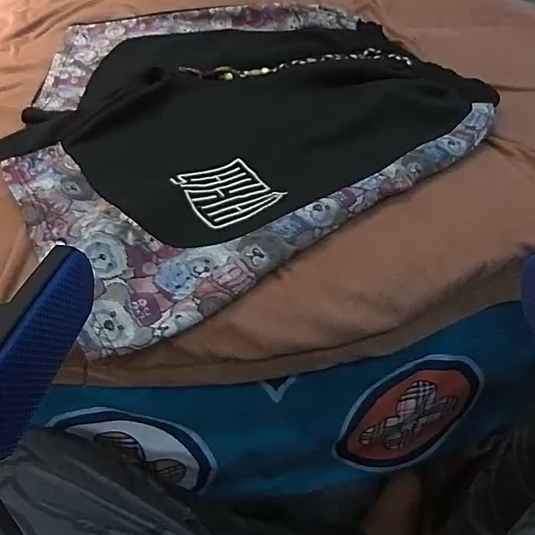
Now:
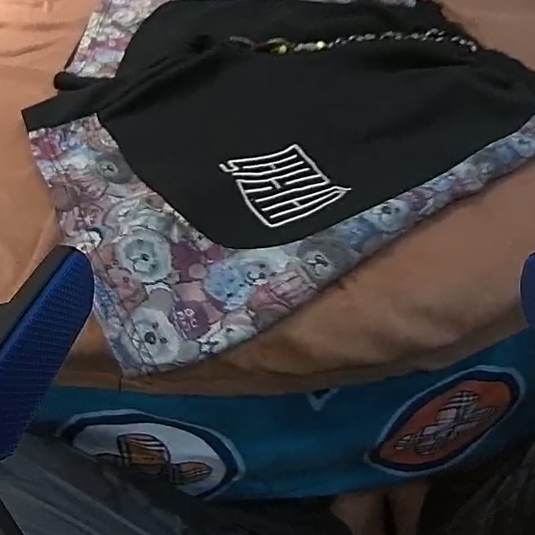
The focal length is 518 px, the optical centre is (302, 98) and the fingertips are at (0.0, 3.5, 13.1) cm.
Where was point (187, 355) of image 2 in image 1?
[141, 339]
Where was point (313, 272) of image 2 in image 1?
[250, 263]
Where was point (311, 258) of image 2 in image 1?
[249, 252]
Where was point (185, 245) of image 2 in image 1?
[139, 247]
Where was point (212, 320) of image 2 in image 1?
[163, 309]
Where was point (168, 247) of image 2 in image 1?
[123, 249]
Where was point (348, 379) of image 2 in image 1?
[299, 366]
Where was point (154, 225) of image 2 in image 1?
[111, 230]
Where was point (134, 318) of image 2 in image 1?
[93, 309]
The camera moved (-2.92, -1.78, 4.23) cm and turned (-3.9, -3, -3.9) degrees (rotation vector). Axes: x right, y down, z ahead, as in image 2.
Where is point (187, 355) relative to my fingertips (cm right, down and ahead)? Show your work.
In image 1: (141, 339)
Lens distortion: significant, but it mostly cancels in the depth
With the camera's turn undone = (141, 339) rotated by (3.9, 3, 3.9) degrees = (160, 284)
Shift in y = 284 - 355 = -71 px
Pixels from centre = 284 - 98 = 186 px
Depth = (focal length * move down - pixels from centre * move ahead) / shift = (518 * (-1.78) - 186 * 4.23) / (-71) = (-922.04 - 786.78) / (-71) = -1708.82 / (-71) = 24.1 cm
Right of the camera: about -6.0 cm
Down from the camera: about 13.4 cm
Offset = (right, down, depth) - fingertips = (-6.0, 13.4, 24.1) - (0.0, 3.5, 13.1) = (-6.0, 9.9, 11.0) cm
Would the fingertips close on that exact spot? no
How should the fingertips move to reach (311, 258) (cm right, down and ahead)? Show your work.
In image 1: (249, 252)
Lens distortion: small
With the camera's turn undone = (249, 252) rotated by (3.9, 3, 3.9) degrees = (268, 211)
Shift in y = 211 - 258 = -47 px
Pixels from centre = 211 - 98 = 113 px
Depth = (focal length * move down - pixels from centre * move ahead) / shift = (518 * (-1.78) - 113 * 4.23) / (-47) = (-922.04 - 477.99) / (-47) = -1400.03 / (-47) = 29.8 cm
Right of the camera: about 0.5 cm
Down from the camera: about 9.6 cm
Offset = (right, down, depth) - fingertips = (0.5, 9.6, 29.8) - (0.0, 3.5, 13.1) = (0.5, 6.1, 16.7) cm
Would the fingertips close on that exact spot? no
